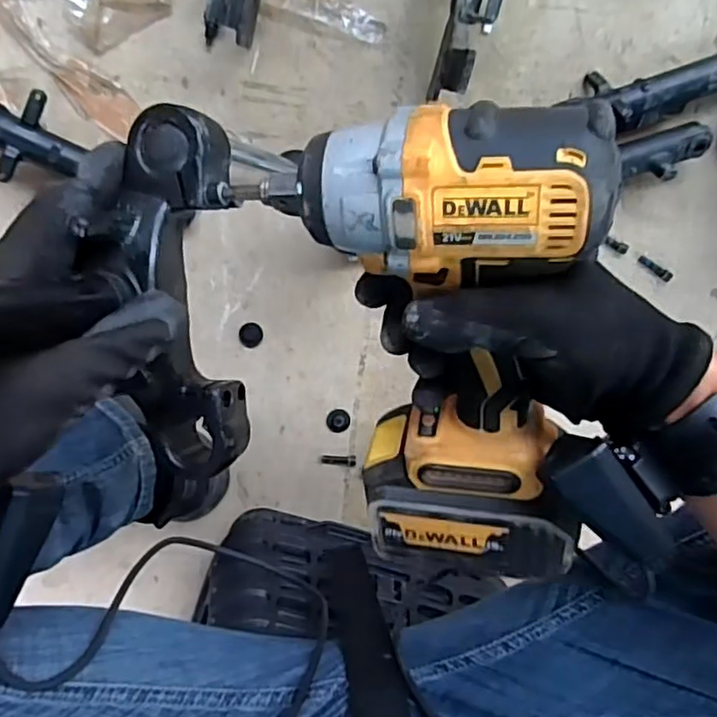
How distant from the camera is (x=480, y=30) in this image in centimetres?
61.3

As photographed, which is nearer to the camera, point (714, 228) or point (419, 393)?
point (419, 393)

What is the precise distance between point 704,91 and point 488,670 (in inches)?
21.83

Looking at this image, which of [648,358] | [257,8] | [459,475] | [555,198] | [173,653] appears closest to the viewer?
[555,198]

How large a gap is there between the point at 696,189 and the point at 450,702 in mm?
544

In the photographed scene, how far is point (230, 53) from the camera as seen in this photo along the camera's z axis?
0.606 m

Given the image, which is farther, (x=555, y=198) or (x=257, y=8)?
(x=257, y=8)

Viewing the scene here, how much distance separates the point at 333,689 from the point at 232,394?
0.189 m

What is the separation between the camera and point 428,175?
0.232 meters

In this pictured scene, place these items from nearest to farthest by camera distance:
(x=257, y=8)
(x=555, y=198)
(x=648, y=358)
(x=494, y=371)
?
(x=555, y=198) → (x=648, y=358) → (x=494, y=371) → (x=257, y=8)

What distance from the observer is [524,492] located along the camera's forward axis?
1.085 feet

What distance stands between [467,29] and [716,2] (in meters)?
0.250

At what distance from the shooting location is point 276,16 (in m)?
0.606

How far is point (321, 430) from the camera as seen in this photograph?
25.51 inches

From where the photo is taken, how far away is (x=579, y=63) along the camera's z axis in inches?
24.64

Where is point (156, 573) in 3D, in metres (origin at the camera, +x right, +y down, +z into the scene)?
(-0.215, 0.229, 0.666)

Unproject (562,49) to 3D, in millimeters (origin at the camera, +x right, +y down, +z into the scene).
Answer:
(202, -306, 620)

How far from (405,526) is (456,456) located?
0.203 feet

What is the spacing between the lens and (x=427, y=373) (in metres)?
0.307

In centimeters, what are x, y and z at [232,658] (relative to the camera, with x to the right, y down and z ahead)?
(-7.7, 18.4, 38.4)

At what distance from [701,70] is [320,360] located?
45.5 centimetres

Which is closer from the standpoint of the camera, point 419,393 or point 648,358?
point 648,358

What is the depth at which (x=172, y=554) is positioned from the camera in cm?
67.5
